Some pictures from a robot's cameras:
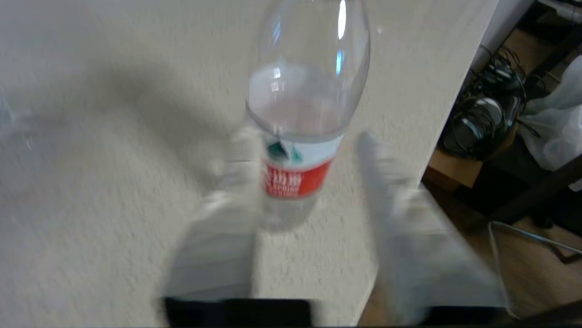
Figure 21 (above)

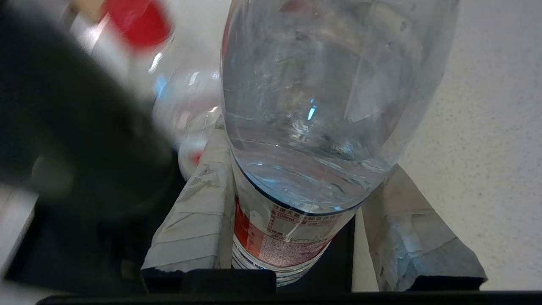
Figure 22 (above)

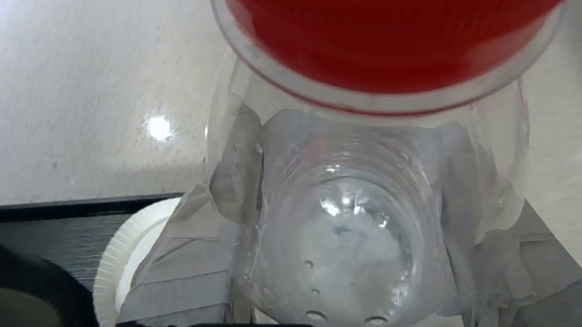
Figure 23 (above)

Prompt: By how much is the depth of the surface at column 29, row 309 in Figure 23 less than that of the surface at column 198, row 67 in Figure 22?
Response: 16.9 cm

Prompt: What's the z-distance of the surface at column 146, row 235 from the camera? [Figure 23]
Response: About 27.1 cm

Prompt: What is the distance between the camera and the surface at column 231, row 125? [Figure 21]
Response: About 31.3 cm

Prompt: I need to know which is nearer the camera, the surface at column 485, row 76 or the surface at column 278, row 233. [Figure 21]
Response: The surface at column 278, row 233

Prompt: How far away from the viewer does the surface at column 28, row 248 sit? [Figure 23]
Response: About 29.7 cm

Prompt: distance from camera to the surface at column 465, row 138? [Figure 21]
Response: About 115.2 cm

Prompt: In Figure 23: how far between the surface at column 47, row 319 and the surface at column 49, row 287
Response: About 2.1 cm

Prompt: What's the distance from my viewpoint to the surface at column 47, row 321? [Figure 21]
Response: About 18.7 cm

